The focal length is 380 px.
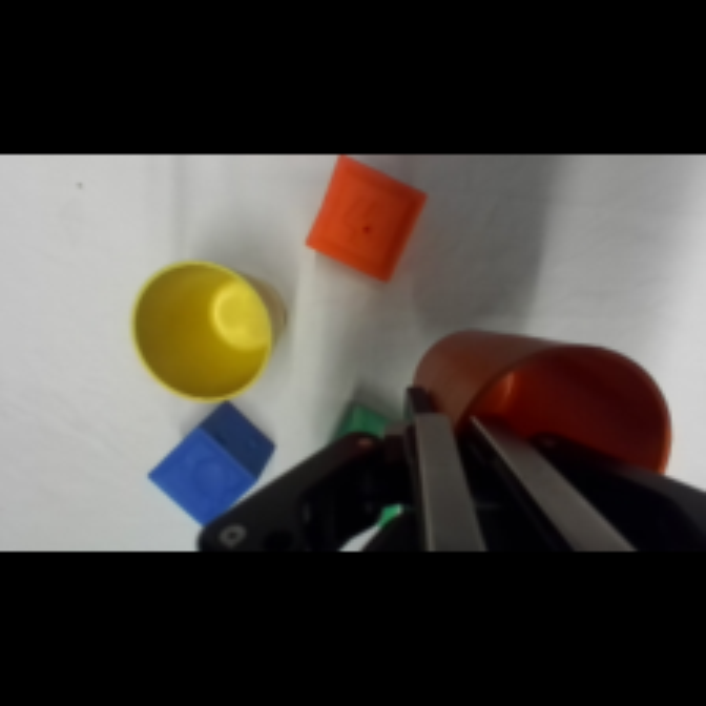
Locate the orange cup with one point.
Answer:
[553, 395]

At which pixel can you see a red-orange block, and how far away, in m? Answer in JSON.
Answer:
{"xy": [367, 219], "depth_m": 0.221}

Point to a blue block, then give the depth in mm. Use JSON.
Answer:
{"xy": [212, 461], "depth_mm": 259}

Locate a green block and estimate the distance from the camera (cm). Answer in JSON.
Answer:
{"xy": [367, 420], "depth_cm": 27.4}

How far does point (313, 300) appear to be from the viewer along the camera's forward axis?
28.1cm

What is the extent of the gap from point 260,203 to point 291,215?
2.4 centimetres

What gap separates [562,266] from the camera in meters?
0.267

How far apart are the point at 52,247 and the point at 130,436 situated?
155mm

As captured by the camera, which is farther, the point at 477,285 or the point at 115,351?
the point at 115,351

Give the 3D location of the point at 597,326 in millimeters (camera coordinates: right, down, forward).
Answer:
(175, -23, 275)

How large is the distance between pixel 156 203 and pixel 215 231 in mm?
46

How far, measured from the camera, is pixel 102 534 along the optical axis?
1.101ft

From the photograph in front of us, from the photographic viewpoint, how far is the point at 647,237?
261mm

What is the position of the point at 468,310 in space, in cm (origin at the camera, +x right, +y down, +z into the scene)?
(8.2, -3.4, 27.7)

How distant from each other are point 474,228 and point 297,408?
185mm

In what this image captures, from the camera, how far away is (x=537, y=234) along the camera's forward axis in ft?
0.864

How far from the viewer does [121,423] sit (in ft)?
1.018

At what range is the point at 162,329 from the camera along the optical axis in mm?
233

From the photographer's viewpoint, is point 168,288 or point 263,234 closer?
point 168,288

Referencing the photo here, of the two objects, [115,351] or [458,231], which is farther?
[115,351]

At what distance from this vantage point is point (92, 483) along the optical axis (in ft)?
1.065

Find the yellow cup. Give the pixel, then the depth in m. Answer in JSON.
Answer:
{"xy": [203, 329], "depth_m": 0.275}
